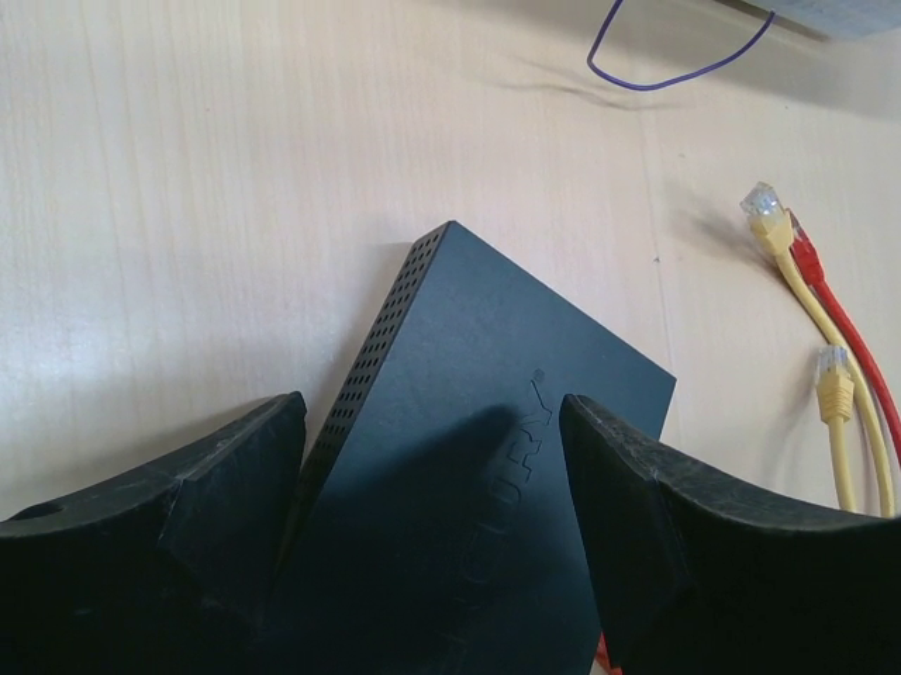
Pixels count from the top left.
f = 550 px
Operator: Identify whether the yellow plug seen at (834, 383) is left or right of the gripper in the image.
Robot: right
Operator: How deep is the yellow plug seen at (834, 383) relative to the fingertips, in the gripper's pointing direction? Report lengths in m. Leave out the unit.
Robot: 0.064
